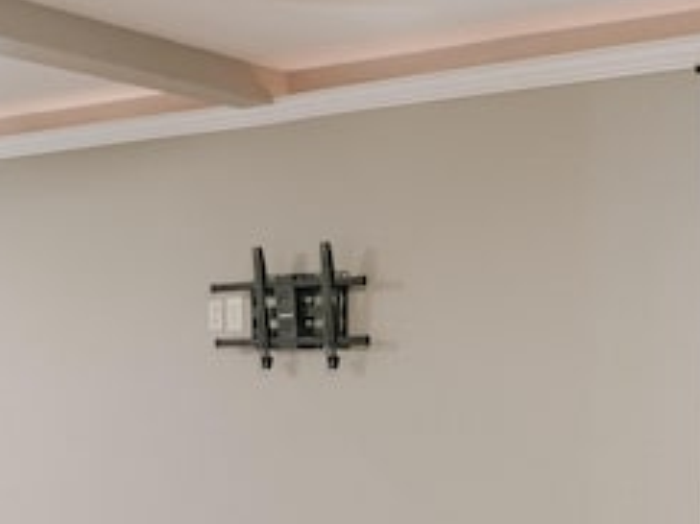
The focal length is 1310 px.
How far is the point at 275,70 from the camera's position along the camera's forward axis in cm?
477

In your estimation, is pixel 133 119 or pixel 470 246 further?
pixel 133 119

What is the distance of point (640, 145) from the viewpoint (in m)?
3.94

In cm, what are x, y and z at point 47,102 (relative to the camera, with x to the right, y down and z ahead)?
(-122, -64, 549)

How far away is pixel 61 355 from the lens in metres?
5.50

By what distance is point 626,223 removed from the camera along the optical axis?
3.95 metres

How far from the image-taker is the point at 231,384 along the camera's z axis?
4933 millimetres

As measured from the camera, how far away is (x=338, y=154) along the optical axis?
4.66 metres

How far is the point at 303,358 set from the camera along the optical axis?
4.72 m

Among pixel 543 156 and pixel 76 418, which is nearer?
pixel 543 156

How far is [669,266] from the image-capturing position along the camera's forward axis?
152 inches

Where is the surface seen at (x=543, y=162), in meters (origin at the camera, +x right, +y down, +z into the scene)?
(0.61, -0.31, 4.14)

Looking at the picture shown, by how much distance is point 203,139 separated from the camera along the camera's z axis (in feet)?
16.7

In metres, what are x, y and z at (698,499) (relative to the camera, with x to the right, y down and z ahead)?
(1.02, 0.70, 3.75)

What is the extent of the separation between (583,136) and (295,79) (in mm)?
1182

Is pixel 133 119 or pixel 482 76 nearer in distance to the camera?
pixel 482 76

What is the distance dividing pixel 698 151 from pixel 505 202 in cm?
67

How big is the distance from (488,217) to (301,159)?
84 cm

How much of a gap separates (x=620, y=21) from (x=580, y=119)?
316mm

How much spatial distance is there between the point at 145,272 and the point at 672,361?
227 cm

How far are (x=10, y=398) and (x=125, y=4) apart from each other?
2398mm
